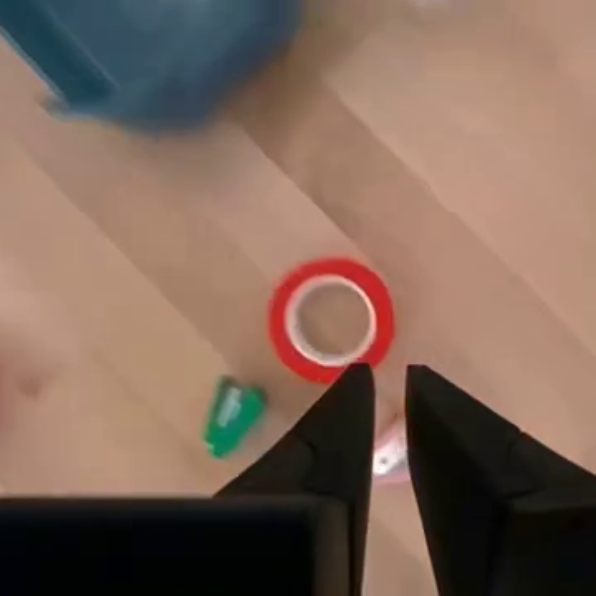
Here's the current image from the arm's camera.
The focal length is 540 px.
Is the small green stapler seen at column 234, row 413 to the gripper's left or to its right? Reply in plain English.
With the gripper as reference, the small green stapler seen at column 234, row 413 sits to the left.
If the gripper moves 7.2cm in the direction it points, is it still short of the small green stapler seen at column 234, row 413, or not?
yes
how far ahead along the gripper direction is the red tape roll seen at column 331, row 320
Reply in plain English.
In the pointing direction, the distance still to close between the jaws and the red tape roll seen at column 331, row 320 is 0.167m.
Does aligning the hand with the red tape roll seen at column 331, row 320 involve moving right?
no
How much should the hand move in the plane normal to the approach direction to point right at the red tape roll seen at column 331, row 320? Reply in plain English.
The sideways and vertical offset from the gripper's axis to the red tape roll seen at column 331, row 320 is 0.016m left and 0.056m down.
